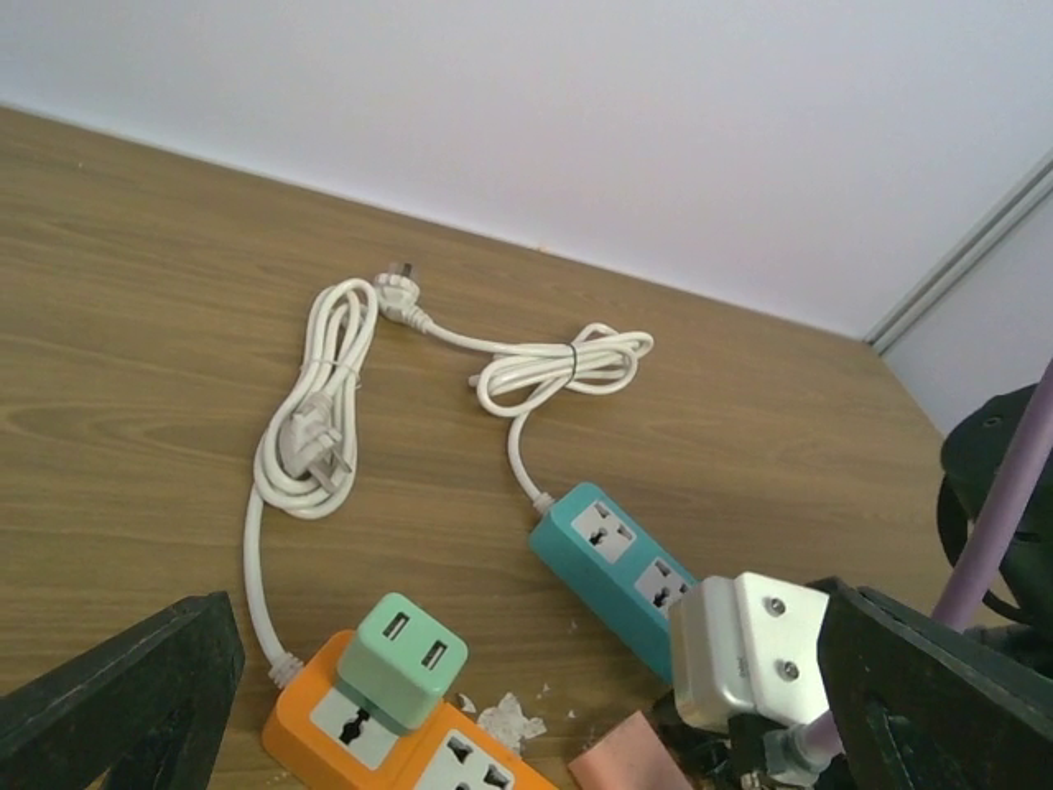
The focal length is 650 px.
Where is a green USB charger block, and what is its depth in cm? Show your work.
Position in the image: (400, 662)
Edge pixels: (356, 632), (442, 696)
Span in the image = sqrt((442 - 356)**2 + (696 - 632)**2) = 107 px
Actual span ~ 3.9 cm
Distance from the camera = focal length * actual span / span in the image = 650 * 3.9 / 107 = 23.7 cm
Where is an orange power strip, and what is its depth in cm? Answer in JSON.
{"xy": [320, 736], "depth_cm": 24.6}
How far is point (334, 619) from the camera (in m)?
0.312
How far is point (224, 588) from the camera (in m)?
0.300
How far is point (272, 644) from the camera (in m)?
0.281
